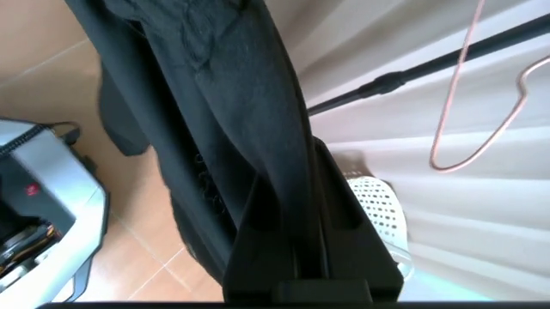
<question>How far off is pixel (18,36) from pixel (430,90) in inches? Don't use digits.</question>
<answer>fifty-two inches</answer>
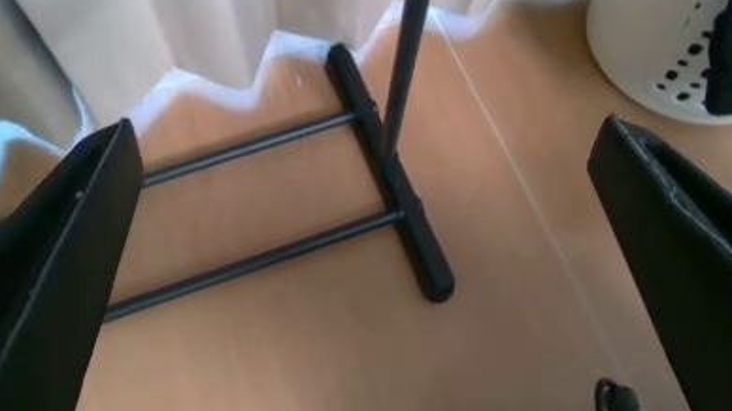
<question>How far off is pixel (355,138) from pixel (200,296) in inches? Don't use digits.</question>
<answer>twelve inches</answer>
